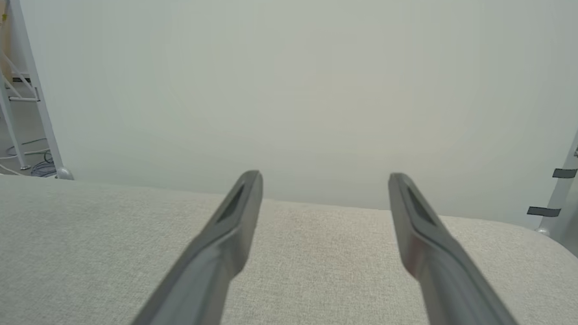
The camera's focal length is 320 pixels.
Point 558,132 or point 20,113: which one is farther away from the camera?
A: point 558,132
B: point 20,113
-> B
How far from the camera would you say point 72,34 is?
A: 70.7 cm
B: 23.6 cm
C: 40.8 cm
D: 13.6 cm
-> A
So how far away from us is point 65,124 in this picture?
A: 43.4 cm
B: 81.7 cm
-> B
Say which is nearer to the lens: point 429,269 or point 491,95.
A: point 429,269
B: point 491,95
-> A
how far away is point 208,87 from the camera in this shot
A: 31.7 cm
B: 68.5 cm
C: 14.7 cm
-> B
How far does point 429,269 sit from point 72,34?
A: 58.2 cm
B: 86.3 cm
-> B
Next, the distance between point 65,124 and point 558,132.
A: 25.3 cm
B: 52.7 cm
C: 109.7 cm
-> C
